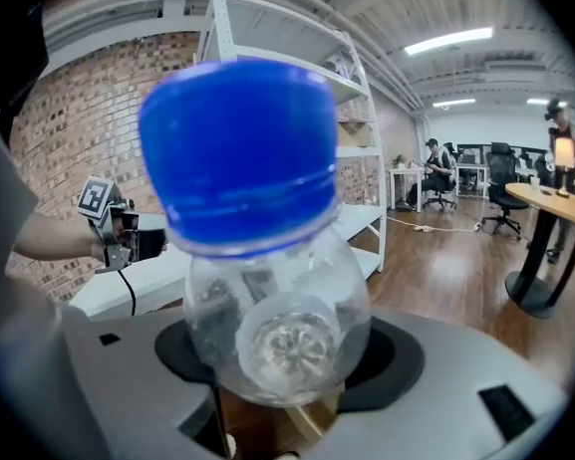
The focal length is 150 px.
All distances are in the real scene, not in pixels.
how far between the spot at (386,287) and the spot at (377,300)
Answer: Close to 16.3 centimeters.
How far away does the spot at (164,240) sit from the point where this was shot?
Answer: The depth is 23.6 centimeters.
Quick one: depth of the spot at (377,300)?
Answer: I'd say 96.1 centimeters.
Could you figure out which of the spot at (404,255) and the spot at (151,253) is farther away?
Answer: I think the spot at (404,255).
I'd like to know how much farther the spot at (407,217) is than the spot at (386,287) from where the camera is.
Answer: I'd say 102.3 centimeters.
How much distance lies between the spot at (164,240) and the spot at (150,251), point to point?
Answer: Roughly 3.6 centimeters.
